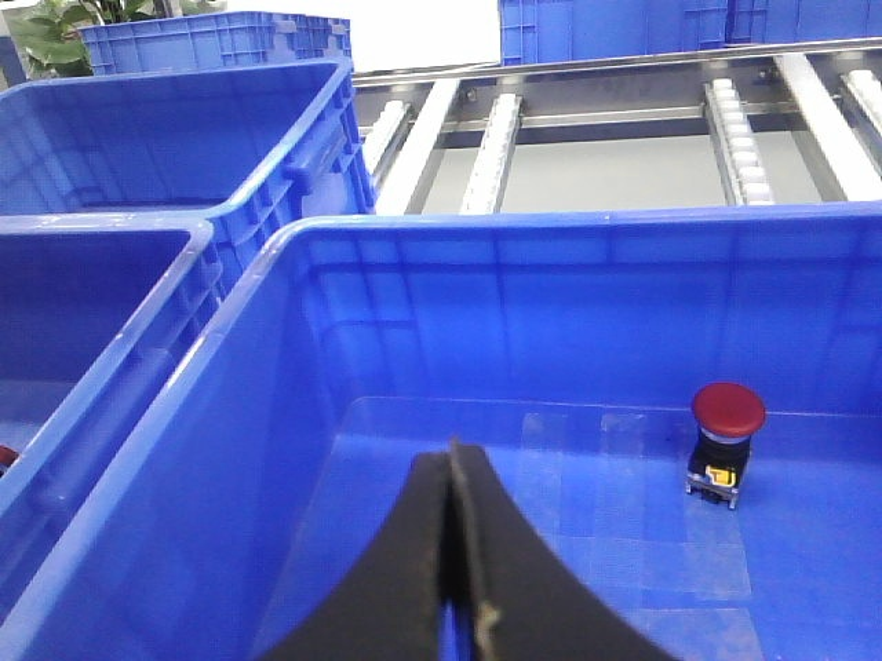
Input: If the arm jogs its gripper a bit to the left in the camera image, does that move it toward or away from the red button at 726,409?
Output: away from
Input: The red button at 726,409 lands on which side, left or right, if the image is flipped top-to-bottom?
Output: right
